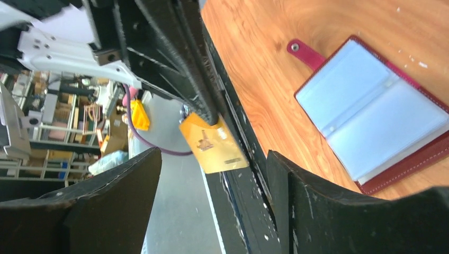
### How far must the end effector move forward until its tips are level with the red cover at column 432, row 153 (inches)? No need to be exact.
That'd be 1 inch.

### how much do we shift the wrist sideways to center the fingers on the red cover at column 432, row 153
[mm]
Roughly 188 millimeters right.

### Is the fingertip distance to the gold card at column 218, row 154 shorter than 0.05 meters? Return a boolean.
true

